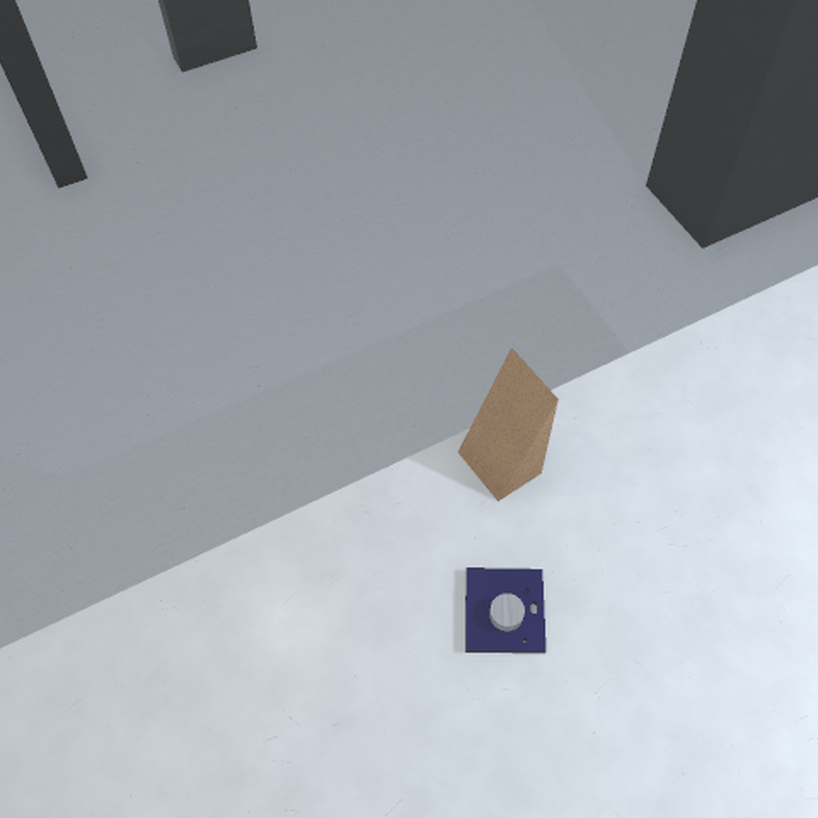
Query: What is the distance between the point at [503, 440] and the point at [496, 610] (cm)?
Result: 18.9
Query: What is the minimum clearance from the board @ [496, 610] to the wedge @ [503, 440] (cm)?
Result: 8.7
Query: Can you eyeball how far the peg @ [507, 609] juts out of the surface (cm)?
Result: 1.5
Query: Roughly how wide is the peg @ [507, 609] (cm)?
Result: 3.7
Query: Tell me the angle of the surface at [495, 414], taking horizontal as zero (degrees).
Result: 69
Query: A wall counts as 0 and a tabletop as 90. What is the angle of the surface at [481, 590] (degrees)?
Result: 90
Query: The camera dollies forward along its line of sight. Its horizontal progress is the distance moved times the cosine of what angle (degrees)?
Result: 58
